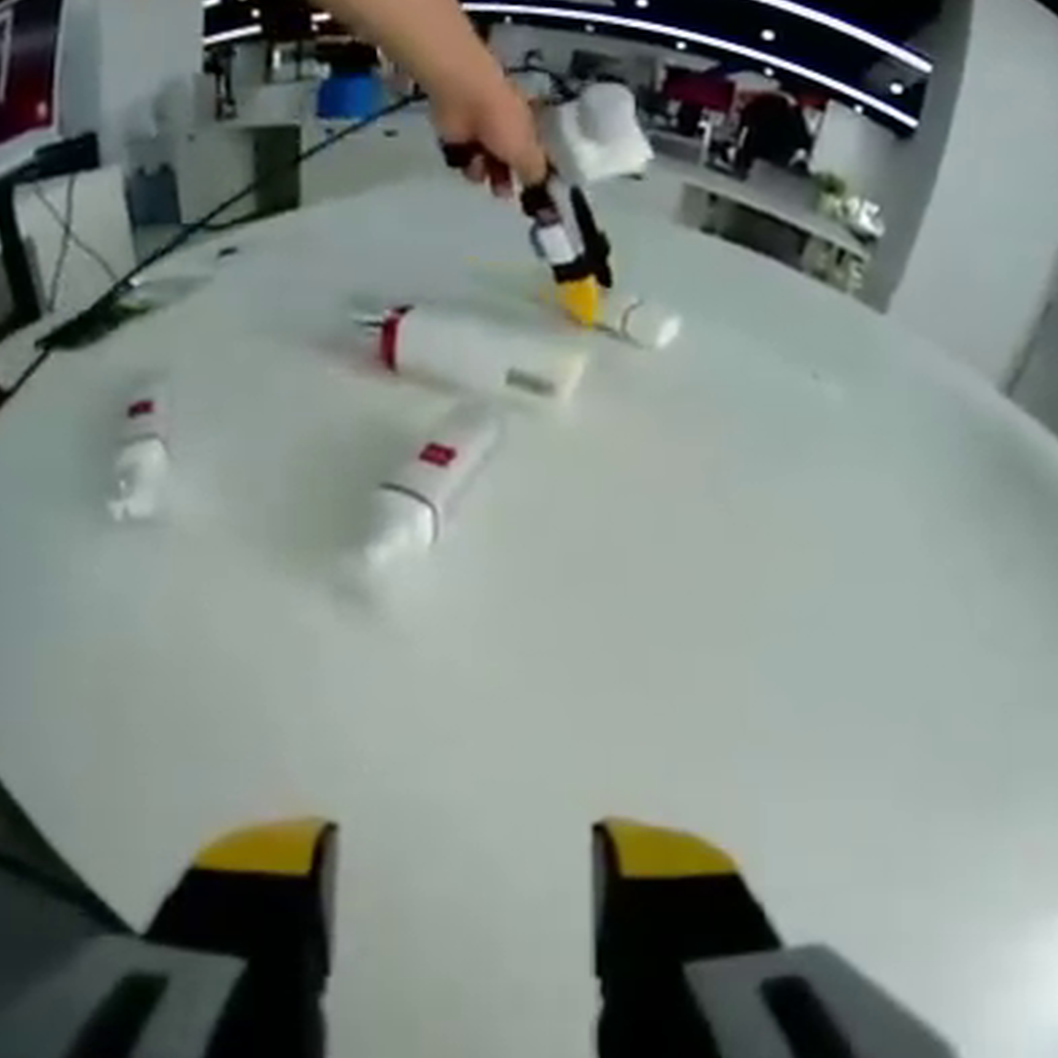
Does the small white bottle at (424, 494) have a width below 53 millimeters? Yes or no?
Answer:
Yes
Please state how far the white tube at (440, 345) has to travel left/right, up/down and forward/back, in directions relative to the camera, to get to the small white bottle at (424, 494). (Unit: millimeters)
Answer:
3 left / 111 down / 104 back
